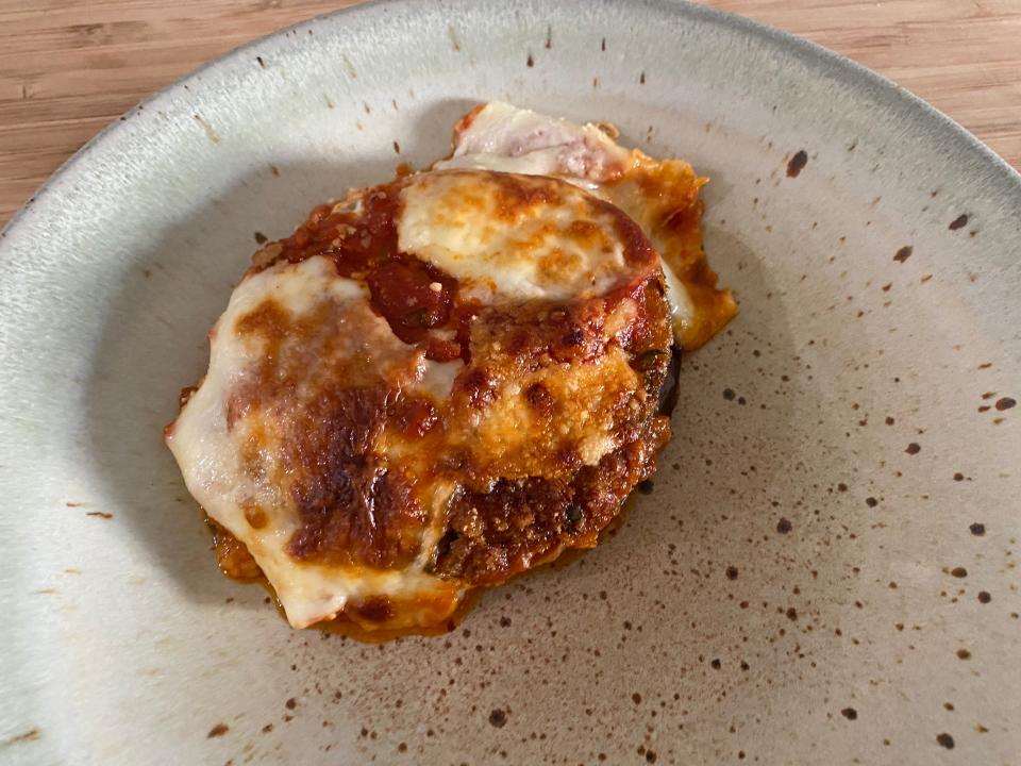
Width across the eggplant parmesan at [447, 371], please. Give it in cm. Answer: 9.0cm.
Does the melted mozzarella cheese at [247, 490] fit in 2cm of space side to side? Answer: No.
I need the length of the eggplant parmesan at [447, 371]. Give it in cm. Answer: 12.7cm.
